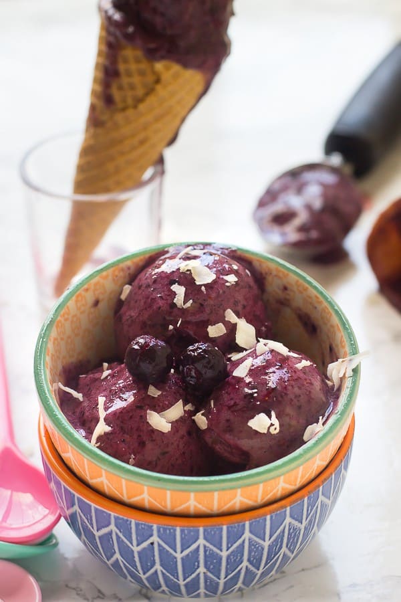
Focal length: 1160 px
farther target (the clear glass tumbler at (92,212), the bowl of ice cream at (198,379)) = The clear glass tumbler
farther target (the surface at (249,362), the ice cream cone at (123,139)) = The ice cream cone at (123,139)
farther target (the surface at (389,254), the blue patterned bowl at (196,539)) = The surface at (389,254)
